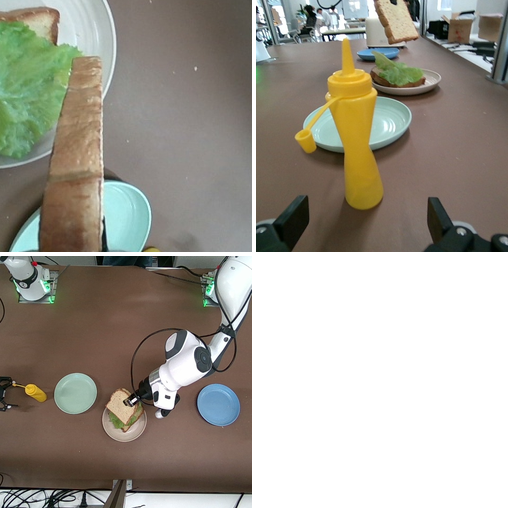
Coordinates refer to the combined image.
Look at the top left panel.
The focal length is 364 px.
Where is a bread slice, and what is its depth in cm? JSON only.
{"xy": [74, 198], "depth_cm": 11.2}
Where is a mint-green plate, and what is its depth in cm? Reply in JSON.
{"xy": [128, 212], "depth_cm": 49.4}
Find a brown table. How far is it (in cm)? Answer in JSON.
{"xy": [194, 104], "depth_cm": 49.5}
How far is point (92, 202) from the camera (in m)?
0.112
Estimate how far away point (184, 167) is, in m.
0.539
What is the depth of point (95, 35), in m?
0.351
